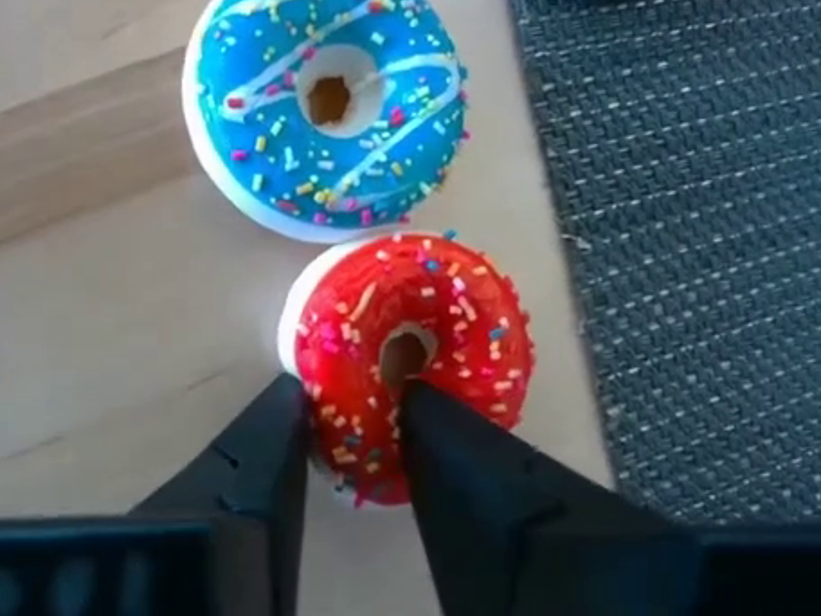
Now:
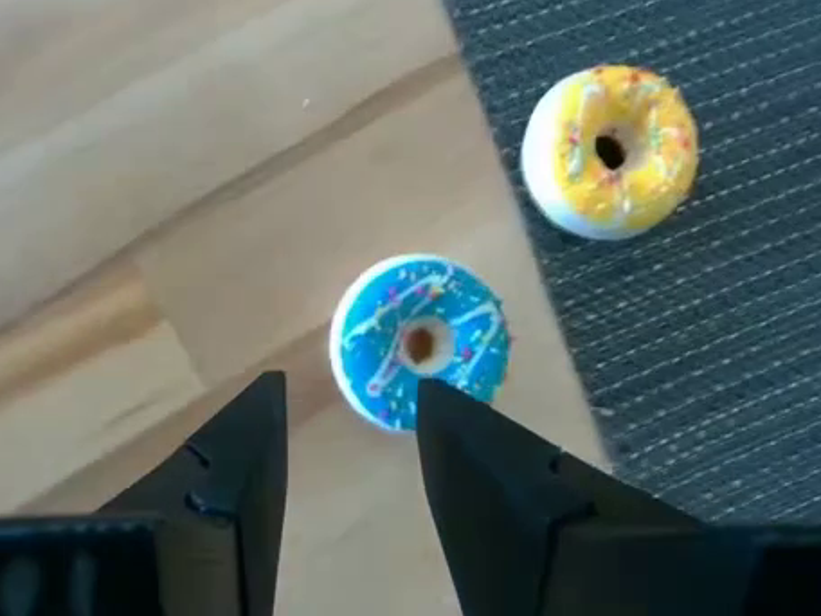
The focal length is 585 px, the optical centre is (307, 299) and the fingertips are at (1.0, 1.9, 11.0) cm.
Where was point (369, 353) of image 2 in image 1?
[248, 50]
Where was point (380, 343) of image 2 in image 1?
[270, 40]
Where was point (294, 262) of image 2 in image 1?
out of view
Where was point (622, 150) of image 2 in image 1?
out of view
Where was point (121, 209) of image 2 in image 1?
out of view
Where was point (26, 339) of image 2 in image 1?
out of view
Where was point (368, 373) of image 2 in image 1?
[235, 80]
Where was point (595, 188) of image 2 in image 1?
out of view
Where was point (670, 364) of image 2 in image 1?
[664, 197]
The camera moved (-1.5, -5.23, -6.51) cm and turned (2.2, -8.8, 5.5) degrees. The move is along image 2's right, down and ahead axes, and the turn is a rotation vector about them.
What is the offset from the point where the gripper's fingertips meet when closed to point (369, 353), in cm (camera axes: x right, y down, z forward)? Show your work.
Same point in image 1: (248, 50)
Lens distortion: small
With the camera's turn undone = (248, 50) rotated by (-2.2, 8.8, -5.5) degrees = (316, 80)
Disparity in y = 80 - 353 = -273 px
Pixels from centre = 80 - 299 = -219 px
Depth = (focal length · move down - pixels from centre · move ahead) / disparity = (585 · (-5.23) - (-219) · (-6.51)) / (-273) = (-3059.55 - 1425.69) / (-273) = -4485.24 / (-273) = 16.4 cm
Right of the camera = (x - centre x) · depth / focal length = (369 - 307) · 16.4 / 585 = 1.7 cm
Down from the camera = (y - centre y) · depth / focal length = (353 - 299) · 16.4 / 585 = 1.5 cm
From the fingertips = (right, down, depth) - fingertips = (1.7, 1.5, 16.4) - (1.0, 1.9, 11.0) = (0.7, -0.4, 5.4) cm
Would the fingertips close on that exact spot? no
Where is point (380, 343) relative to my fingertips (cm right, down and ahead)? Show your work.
Same point in image 1: (270, 40)
Lens distortion: small
With the camera's turn undone = (270, 40) rotated by (-2.2, 8.8, -5.5) degrees = (337, 67)
Disparity in y = 67 - 343 = -276 px
Pixels from centre = 67 - 299 = -232 px
Depth = (focal length · move down - pixels from centre · move ahead) / disparity = (585 · (-5.23) - (-232) · (-6.51)) / (-276) = (-3059.55 - 1510.32) / (-276) = -4569.87 / (-276) = 16.6 cm
Right of the camera = (x - centre x) · depth / focal length = (380 - 307) · 16.6 / 585 = 2.1 cm
Down from the camera = (y - centre y) · depth / focal length = (343 - 299) · 16.6 / 585 = 1.2 cm
From the fingertips = (right, down, depth) - fingertips = (2.1, 1.2, 16.6) - (1.0, 1.9, 11.0) = (1.1, -0.7, 5.6) cm
Would the fingertips close on that exact spot? no
